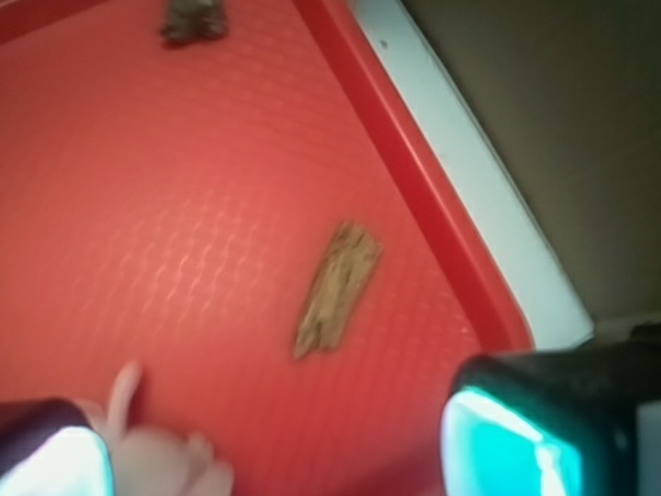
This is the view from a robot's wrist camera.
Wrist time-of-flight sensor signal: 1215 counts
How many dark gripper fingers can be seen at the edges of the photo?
There are two gripper fingers in view.
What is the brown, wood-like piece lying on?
On a red tray
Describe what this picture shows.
A gripper is held over a red tray with a brown wood-like piece near the middle, a grey-brown lump at the top and a pale pink object at the lower left.
Using depth, how far is the spot at (336, 119) from the spot at (178, 112)?
8.2 cm
what's the real distance the spot at (159, 484) to the wood chip at (338, 290)
11.3 cm
Tell me how far it is between the spot at (219, 341) and the spot at (444, 219).
12.2 cm
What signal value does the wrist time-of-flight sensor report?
The sensor reports 1215 counts.
